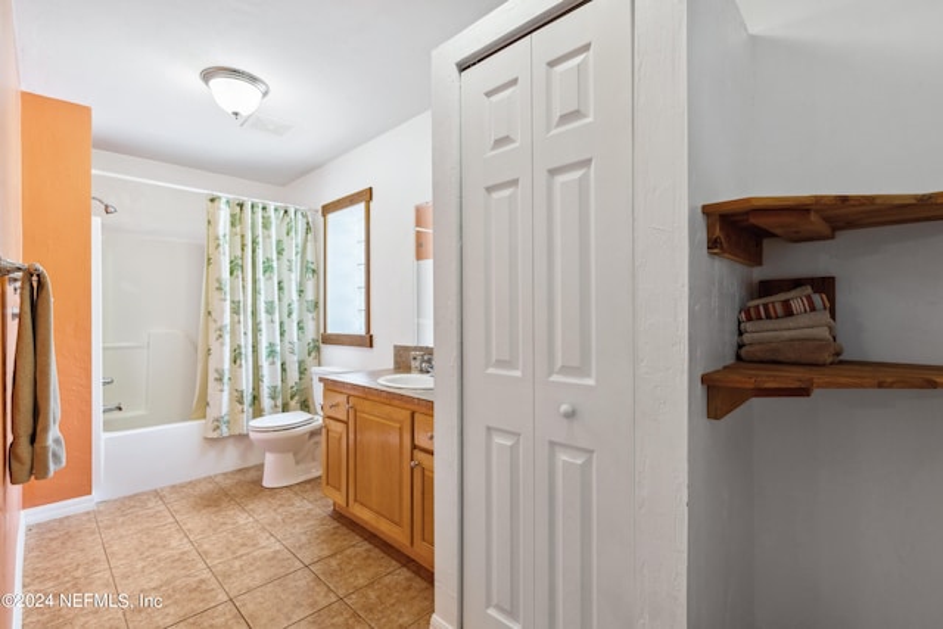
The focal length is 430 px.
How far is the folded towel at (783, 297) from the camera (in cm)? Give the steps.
Edge pixels: (745, 306), (812, 288)
Real span ≈ 19.0 cm
Span in pixels = √((812 − 745)² + (306 − 288)²) = 69 px
Distance = focal length × real span / span in pixels = 430 × 19.0 / 69 = 118.4 cm
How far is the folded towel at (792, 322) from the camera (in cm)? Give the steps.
Edge pixels: (738, 325), (831, 318)
Real span ≈ 24.6 cm
Span in pixels = √((831 − 738)² + (325 − 318)²) = 93 px
Distance = focal length × real span / span in pixels = 430 × 24.6 / 93 = 113.7 cm
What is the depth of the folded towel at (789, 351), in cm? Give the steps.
Edge pixels: (737, 353), (842, 352)
Real span ≈ 27.4 cm
Span in pixels = √((842 − 737)² + (353 − 352)²) = 105 px
Distance = focal length × real span / span in pixels = 430 × 27.4 / 105 = 112.2 cm
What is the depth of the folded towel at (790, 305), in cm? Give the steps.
Edge pixels: (739, 316), (827, 300)
Real span ≈ 24.7 cm
Span in pixels = √((827 − 739)² + (316 − 300)²) = 89 px
Distance = focal length × real span / span in pixels = 430 × 24.7 / 89 = 119.3 cm
